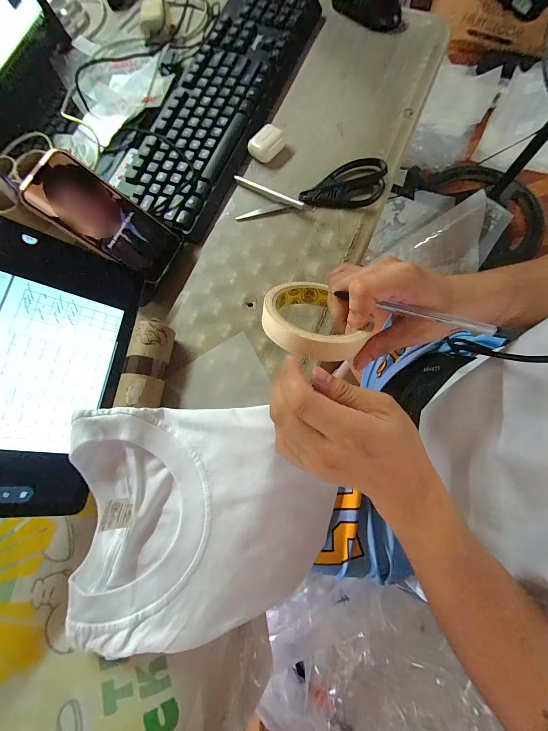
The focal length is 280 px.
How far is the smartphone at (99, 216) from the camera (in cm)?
31.5
